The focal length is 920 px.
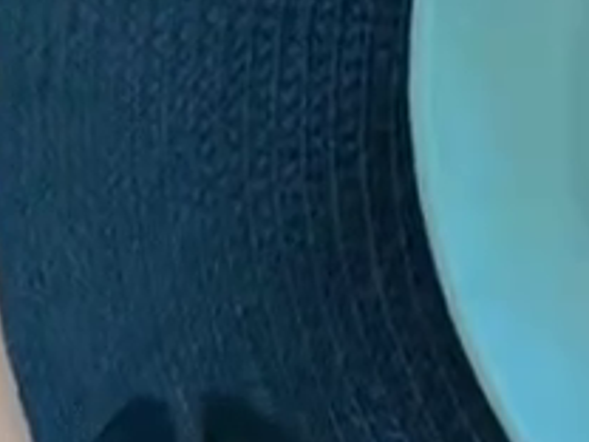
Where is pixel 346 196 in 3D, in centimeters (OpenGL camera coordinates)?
(0.8, 0.4, -16.8)

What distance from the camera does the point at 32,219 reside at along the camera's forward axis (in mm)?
175

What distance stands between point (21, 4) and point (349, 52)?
65 millimetres

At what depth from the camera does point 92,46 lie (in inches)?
6.92

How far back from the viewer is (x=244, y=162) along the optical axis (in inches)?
6.72

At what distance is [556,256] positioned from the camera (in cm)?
15.1

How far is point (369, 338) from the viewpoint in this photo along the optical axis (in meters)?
0.166

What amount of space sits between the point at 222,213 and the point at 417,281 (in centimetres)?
3.7

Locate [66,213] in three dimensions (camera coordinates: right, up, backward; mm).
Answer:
(-44, 2, -174)

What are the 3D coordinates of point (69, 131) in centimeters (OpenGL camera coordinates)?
(-4.4, 1.7, -17.5)

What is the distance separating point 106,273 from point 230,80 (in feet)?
0.141

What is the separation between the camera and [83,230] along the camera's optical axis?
0.570ft

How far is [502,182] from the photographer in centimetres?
15.4

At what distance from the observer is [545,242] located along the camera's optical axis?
15.2 cm

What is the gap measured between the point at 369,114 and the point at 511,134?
0.080ft

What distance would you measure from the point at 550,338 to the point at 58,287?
89 mm

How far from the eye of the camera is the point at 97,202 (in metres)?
0.174
